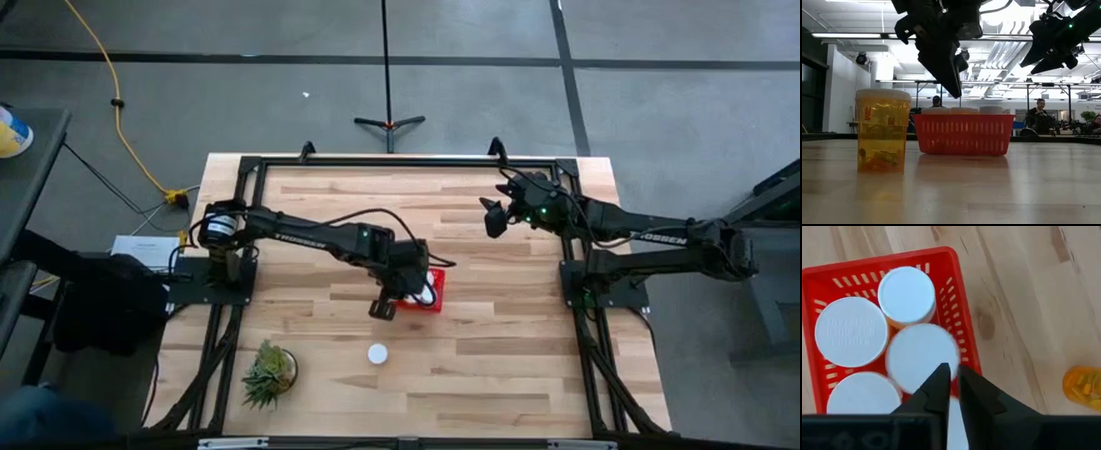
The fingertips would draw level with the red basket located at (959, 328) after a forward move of 2.0 in.
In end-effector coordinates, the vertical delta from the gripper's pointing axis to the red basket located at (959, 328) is 0.4 in up.
